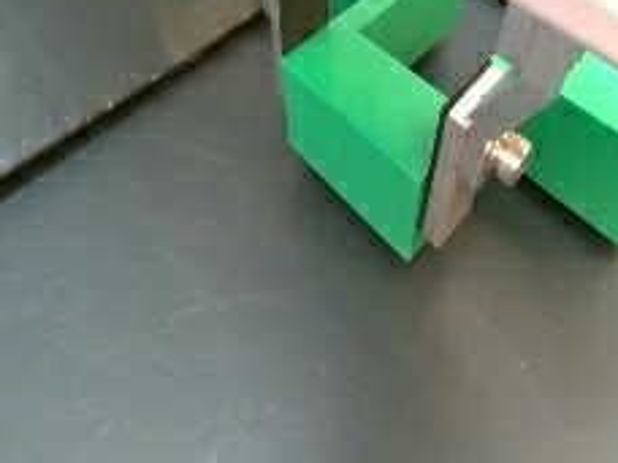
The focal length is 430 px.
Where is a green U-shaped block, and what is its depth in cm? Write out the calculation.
Position in the image: (359, 115)
Edge pixels: (282, 66), (439, 93)
Size in pixels = √((439 − 282)² + (93 − 66)²) = 159 px
Real size ≈ 5.8 cm
Depth = focal length × real size / size in pixels = 430 × 5.8 / 159 = 15.7 cm
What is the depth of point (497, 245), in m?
0.153
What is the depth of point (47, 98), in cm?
17.0
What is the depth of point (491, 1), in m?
0.237
